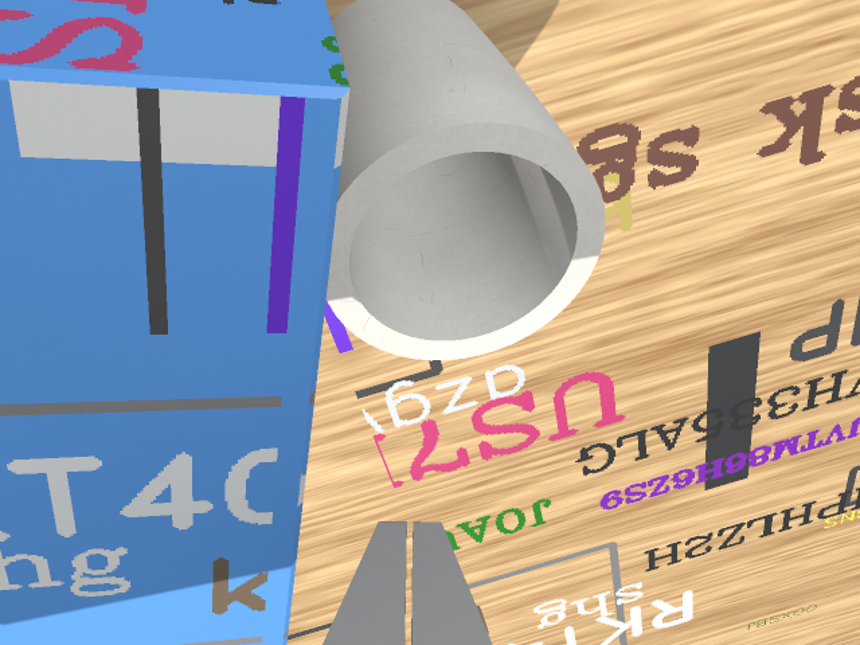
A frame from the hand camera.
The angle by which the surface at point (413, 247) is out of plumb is 4 deg.
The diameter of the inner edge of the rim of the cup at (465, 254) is 4 centimeters.
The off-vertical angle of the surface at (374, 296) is 2 deg.
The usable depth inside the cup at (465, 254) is 6 centimeters.
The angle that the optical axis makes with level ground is 47 deg.
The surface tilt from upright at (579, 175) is 90 deg.
